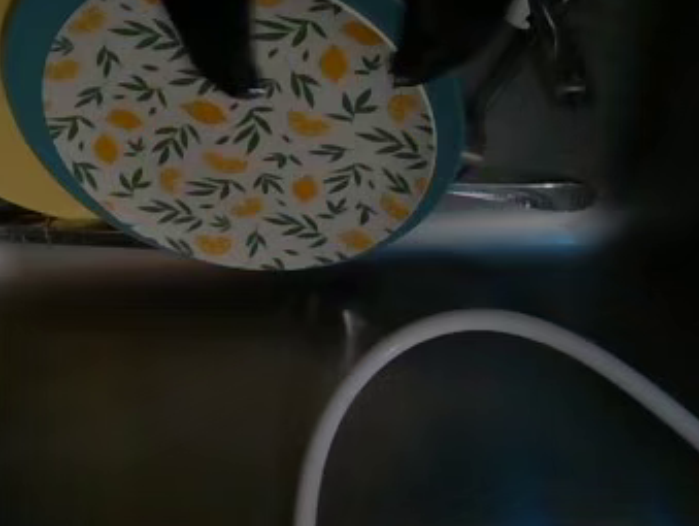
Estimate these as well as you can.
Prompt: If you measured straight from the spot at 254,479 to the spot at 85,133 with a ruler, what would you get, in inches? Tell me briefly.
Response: Roughly 7.1 inches.

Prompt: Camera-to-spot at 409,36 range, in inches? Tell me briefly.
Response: Maybe 4.0 inches.

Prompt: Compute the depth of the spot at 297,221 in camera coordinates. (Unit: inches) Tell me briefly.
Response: It's 16.0 inches away.

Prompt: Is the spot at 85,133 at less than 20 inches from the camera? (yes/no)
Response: yes

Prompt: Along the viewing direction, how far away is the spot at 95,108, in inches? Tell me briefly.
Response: That's 13.8 inches.

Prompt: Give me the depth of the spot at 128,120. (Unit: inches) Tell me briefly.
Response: The spot at 128,120 sits about 14.0 inches away.

